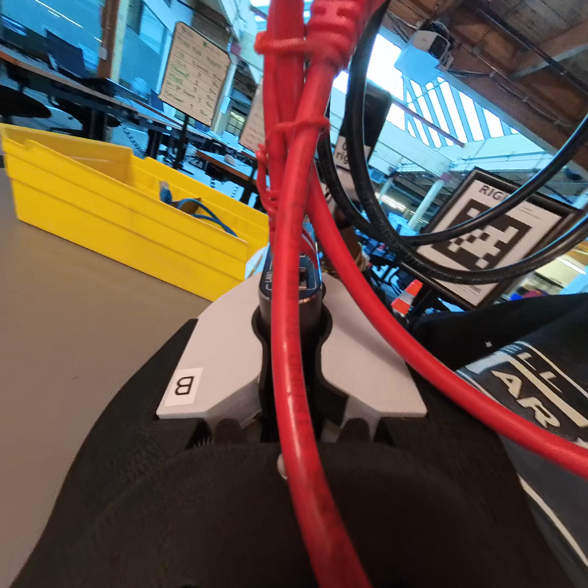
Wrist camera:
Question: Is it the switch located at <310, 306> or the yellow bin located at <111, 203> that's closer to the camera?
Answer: switch

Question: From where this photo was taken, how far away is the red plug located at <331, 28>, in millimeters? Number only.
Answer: 56

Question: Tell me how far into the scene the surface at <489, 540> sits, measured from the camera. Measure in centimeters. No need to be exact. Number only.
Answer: 4

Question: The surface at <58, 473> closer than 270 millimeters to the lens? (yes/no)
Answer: Yes

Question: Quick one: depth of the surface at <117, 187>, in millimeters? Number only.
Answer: 269

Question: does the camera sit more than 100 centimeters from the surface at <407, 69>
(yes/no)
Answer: Yes

